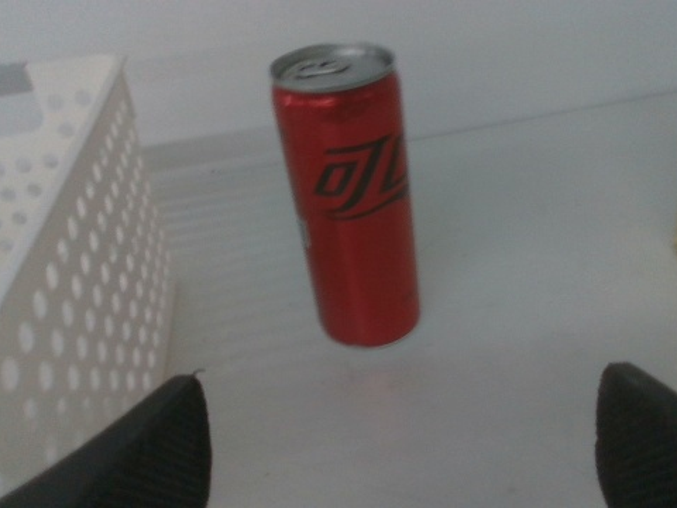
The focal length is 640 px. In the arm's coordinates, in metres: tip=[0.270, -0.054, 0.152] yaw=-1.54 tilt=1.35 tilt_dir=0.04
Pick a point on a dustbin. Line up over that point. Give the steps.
Dustbin: at (43, 268)
Going straight down, the gripper lands: below the image
Error right in the image ≈ -0.106 m
Error up in the image ≈ 0.077 m
Image right, in the arm's axes = (cos(yaw), sin(yaw)) = (cos(-1.54), sin(-1.54)) = (0.031, -1.000)
Image up, in the arm's axes = (-sin(yaw), cos(yaw)) = (1.000, 0.031)
Move = error right · image right + error up · image up = -0.106 · (0.031, -1.000) + 0.077 · (1.000, 0.031) = (0.074, 0.108) m
Goal = tip + move = (0.270, -0.054) + (0.074, 0.108) = (0.344, 0.054) m
Length of the move = √(0.074² + 0.108²) = 0.131 m
Lined up before moving (within 0.02 m)? 0.131 ≥ 0.02, so no
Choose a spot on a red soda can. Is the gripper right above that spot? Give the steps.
Red soda can: at (349, 194)
Going straight down, the gripper lands: below the image
Error right in the image ≈ -0.018 m
Error up in the image ≈ 0.159 m
Image right, in the arm's axes = (cos(yaw), sin(yaw)) = (cos(-1.54), sin(-1.54)) = (0.031, -1.000)
Image up, in the arm's axes = (-sin(yaw), cos(yaw)) = (1.000, 0.031)
Move = error right · image right + error up · image up = -0.018 · (0.031, -1.000) + 0.159 · (1.000, 0.031) = (0.158, 0.023) m
Goal = tip + move = (0.270, -0.054) + (0.158, 0.023) = (0.428, -0.031) m
Length of the move = √(0.158² + 0.023²) = 0.160 m
Lined up (within 0.02 m)? 0.160 ≥ 0.02, so no
